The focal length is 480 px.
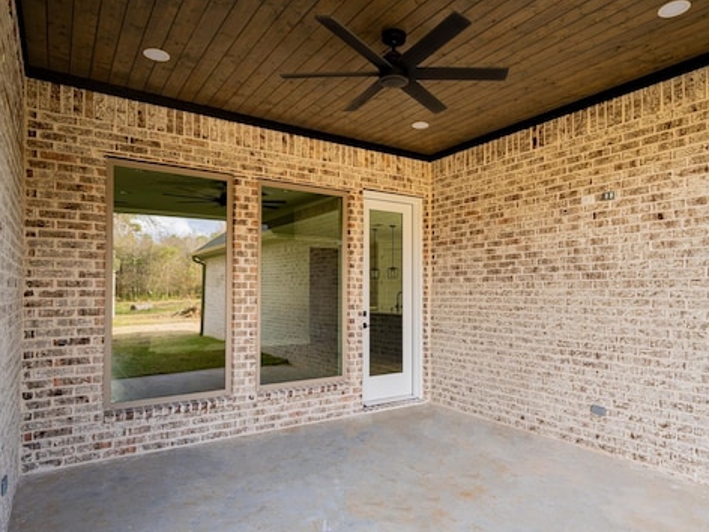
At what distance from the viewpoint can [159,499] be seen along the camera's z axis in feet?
11.3

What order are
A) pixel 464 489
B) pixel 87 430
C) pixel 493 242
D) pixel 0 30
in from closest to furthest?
pixel 0 30 < pixel 464 489 < pixel 87 430 < pixel 493 242

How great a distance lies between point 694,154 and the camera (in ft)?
11.4

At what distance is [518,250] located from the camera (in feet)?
16.3

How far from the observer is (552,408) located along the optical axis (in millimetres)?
4490

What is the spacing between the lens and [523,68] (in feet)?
12.4

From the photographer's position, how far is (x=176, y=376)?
475 centimetres

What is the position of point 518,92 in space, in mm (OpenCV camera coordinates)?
(1496, -1571, 4223)

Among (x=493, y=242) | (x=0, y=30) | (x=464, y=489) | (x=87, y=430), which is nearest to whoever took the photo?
(x=0, y=30)

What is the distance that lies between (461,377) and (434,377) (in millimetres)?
481

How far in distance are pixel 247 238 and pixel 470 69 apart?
2.88 meters

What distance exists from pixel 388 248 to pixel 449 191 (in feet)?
3.50

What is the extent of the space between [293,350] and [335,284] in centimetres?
91

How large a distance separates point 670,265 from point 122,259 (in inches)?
187

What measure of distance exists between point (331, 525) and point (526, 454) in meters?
1.99

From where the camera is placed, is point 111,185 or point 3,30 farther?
point 111,185

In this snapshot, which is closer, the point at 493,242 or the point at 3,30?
the point at 3,30

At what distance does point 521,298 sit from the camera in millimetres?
4899

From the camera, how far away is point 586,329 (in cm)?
423

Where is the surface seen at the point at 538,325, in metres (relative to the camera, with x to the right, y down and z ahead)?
(1.88, 0.61, 4.69)

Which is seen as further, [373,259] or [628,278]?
[373,259]

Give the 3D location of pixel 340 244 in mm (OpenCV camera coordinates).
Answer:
(-150, -254, 5680)

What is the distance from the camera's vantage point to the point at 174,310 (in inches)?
192
